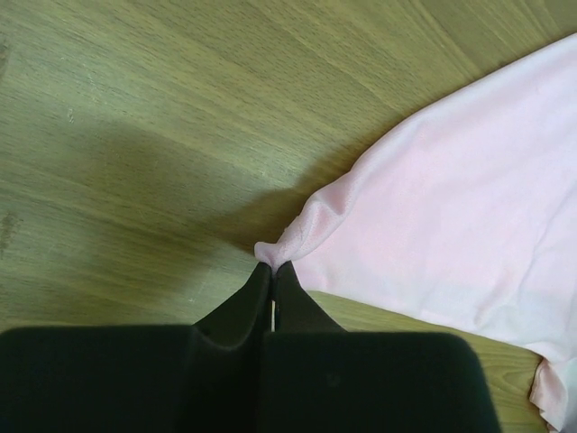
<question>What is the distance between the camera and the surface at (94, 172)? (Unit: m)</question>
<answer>0.141</answer>
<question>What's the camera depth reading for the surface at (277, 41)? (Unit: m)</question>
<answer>0.164</answer>
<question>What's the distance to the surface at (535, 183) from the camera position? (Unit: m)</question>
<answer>0.271</answer>
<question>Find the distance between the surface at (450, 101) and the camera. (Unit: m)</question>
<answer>0.216</answer>
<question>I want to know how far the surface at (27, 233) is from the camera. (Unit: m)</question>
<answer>0.135</answer>
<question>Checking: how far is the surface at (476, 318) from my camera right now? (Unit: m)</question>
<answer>0.267</answer>
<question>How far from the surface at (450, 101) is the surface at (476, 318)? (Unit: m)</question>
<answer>0.163</answer>
